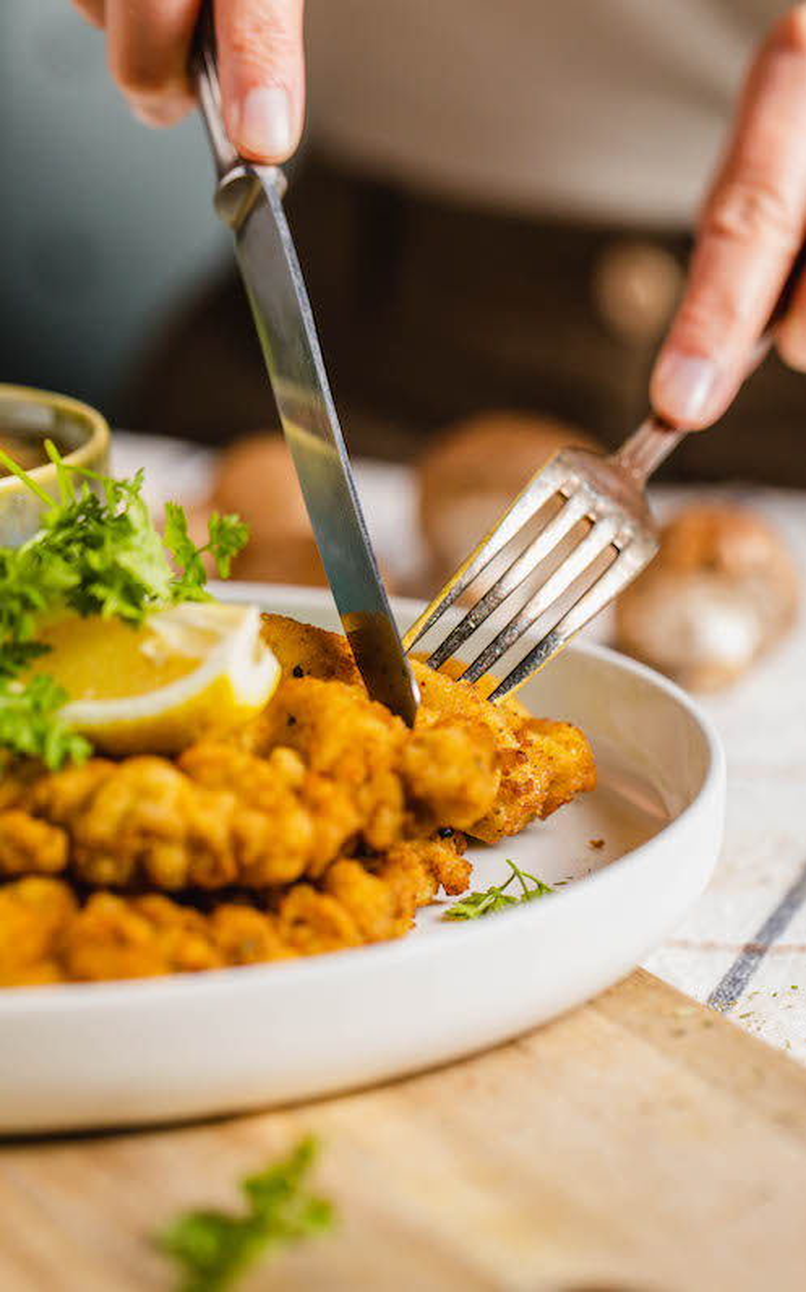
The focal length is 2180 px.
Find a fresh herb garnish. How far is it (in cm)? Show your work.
Pixel: (250, 1229)
Edges: (177, 1284), (315, 1155)
Size in pixels = √((315 - 177)² + (1284 - 1155)²) = 189 px
Physical size ≈ 2.8 cm
Distance from the camera = focal length × physical size / size in pixels = 2180 × 2.8 / 189 = 32.3 cm
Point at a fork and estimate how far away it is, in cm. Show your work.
Pixel: (604, 535)
Edges: (435, 668), (805, 247)
Size in pixels = √((805 - 435)² + (668 - 247)²) = 560 px
Physical size ≈ 11.9 cm
Distance from the camera = focal length × physical size / size in pixels = 2180 × 11.9 / 560 = 46.3 cm
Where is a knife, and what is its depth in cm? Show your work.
Pixel: (304, 396)
Edges: (206, 7), (406, 722)
Size in pixels = √((406 - 206)² + (722 - 7)²) = 742 px
Physical size ≈ 14.3 cm
Distance from the camera = focal length × physical size / size in pixels = 2180 × 14.3 / 742 = 42.0 cm
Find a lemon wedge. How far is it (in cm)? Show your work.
Pixel: (161, 676)
Edges: (34, 670), (278, 667)
Size in pixels = √((278 - 34)² + (670 - 667)²) = 244 px
Physical size ≈ 4.2 cm
Distance from the camera = focal length × physical size / size in pixels = 2180 × 4.2 / 244 = 37.5 cm
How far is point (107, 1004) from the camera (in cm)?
32.2
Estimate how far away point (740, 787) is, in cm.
52.2
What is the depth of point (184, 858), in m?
0.357
